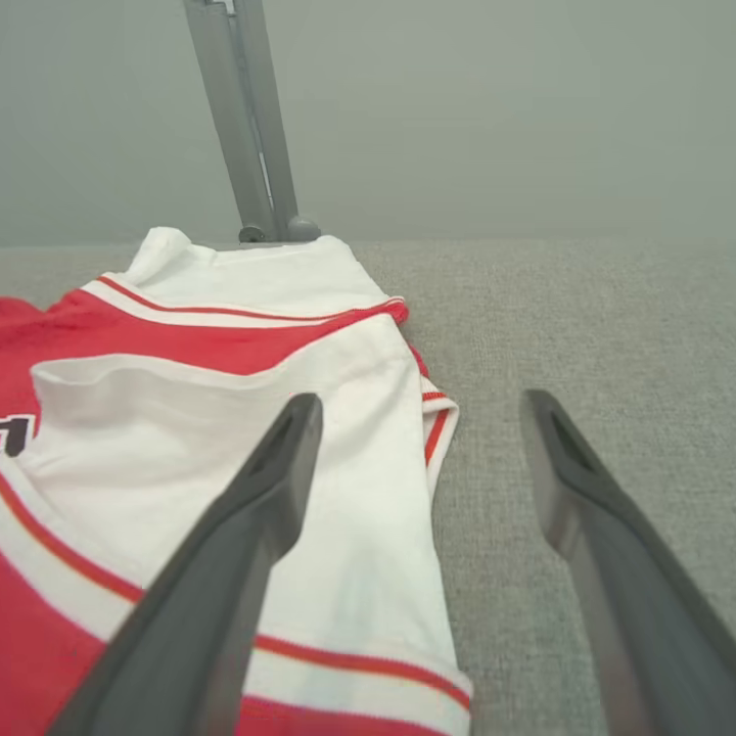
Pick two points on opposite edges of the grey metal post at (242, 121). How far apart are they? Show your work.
Actual size ≈ 7.1 cm
Edges: (214, 128), (280, 112)
Size in the image = √((280 - 214)² + (128 - 112)²) = 68 px
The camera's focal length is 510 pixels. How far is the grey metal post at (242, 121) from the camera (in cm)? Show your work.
Depth = focal length · actual size / size in the image = 510 · 7.1 / 68 = 53.2 cm
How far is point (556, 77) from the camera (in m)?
0.462
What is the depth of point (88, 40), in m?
0.465
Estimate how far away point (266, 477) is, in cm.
8.4
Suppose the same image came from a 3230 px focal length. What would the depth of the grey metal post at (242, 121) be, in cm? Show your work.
Depth = focal length · actual size / size in the image = 3230 · 7.1 / 68 = 337.2 cm
